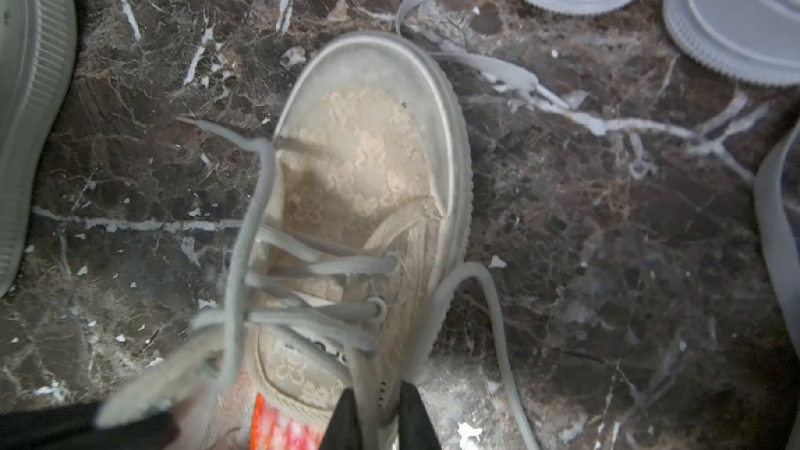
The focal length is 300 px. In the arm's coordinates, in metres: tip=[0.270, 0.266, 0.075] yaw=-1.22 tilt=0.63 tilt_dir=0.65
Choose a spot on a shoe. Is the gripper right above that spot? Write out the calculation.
Shoe: pixel (36, 26)
Going straight down, the gripper lands at: (376, 400)
Error right in the image ≈ -0.237 m
Error up in the image ≈ 0.188 m
Image right, in the arm's axes = (cos(yaw), sin(yaw)) = (cos(-1.22), sin(-1.22)) = (0.344, -0.939)
Image up, in the arm's axes = (-sin(yaw), cos(yaw)) = (0.939, 0.344)
Move = error right · image right + error up · image up = -0.237 · (0.344, -0.939) + 0.188 · (0.939, 0.344) = (0.095, 0.287) m
New position = tip + move = (0.270, 0.266) + (0.095, 0.287) = (0.365, 0.553) m
Length of the move = √(0.095² + 0.287²) = 0.302 m
Lined up (within 0.02 m)? 0.302 ≥ 0.02, so no
